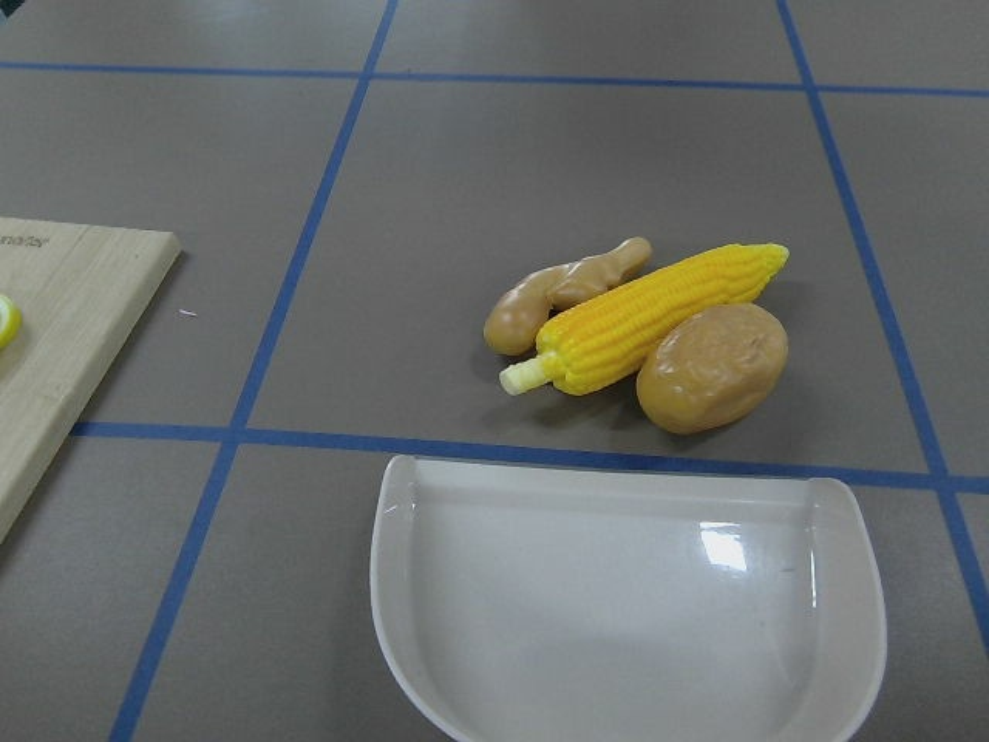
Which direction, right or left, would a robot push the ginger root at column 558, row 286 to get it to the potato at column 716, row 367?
right
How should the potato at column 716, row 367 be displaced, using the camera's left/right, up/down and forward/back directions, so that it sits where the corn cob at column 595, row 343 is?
left by 59 mm, up by 13 mm, forward by 23 mm
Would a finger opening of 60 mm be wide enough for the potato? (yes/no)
no
